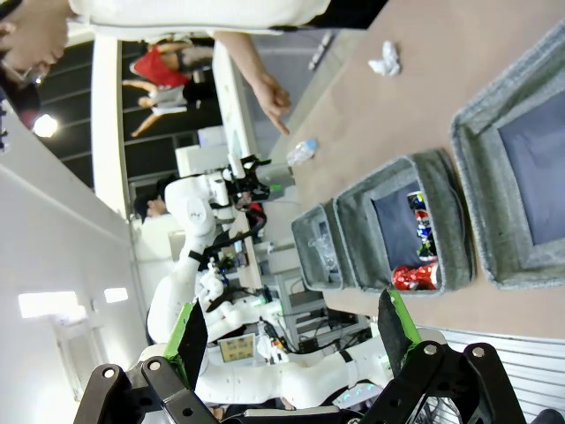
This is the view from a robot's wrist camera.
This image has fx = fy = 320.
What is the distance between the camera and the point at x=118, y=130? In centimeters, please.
Approximately 501.4cm.
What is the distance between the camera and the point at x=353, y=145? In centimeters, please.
Approximately 73.0cm.
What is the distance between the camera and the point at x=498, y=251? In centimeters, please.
Approximately 34.8cm.
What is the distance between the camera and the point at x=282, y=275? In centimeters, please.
Approximately 246.9cm.
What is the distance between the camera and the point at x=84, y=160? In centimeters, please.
Approximately 477.8cm.
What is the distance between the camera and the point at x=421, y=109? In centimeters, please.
Approximately 49.0cm.
